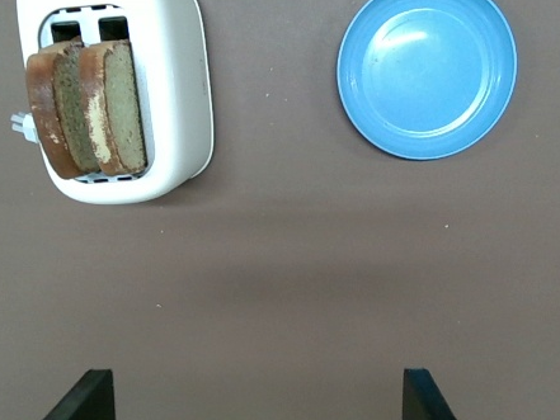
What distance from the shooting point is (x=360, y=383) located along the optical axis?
0.661 metres

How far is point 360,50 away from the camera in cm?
54.5

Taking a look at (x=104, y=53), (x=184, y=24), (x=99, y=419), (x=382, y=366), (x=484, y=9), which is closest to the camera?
(x=99, y=419)

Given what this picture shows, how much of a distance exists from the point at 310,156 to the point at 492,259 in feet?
0.858

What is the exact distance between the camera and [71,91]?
0.390m

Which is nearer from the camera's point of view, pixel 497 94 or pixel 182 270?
pixel 497 94

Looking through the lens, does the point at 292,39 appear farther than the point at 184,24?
Yes

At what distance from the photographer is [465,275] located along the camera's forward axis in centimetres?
61.6

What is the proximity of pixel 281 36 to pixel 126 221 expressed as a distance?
296 mm

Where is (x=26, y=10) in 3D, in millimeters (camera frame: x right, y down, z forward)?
(-214, -168, 411)

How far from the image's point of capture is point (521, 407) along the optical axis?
658mm

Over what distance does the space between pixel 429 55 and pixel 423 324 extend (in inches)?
13.20

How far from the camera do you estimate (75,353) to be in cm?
67.2

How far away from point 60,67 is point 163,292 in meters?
0.345

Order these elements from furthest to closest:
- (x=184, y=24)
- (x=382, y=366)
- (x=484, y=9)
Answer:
(x=382, y=366) > (x=484, y=9) > (x=184, y=24)

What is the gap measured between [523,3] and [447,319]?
389 mm

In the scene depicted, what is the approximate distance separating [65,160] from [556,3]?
0.535 m

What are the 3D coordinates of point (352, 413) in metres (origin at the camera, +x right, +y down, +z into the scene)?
(0.098, 0.275, 0.672)

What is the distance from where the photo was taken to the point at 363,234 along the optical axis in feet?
1.999

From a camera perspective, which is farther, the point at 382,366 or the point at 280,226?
the point at 382,366

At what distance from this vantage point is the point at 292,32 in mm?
555

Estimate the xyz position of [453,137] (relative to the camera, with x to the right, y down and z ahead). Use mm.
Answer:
(201, -84, 562)

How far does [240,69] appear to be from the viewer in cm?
56.8
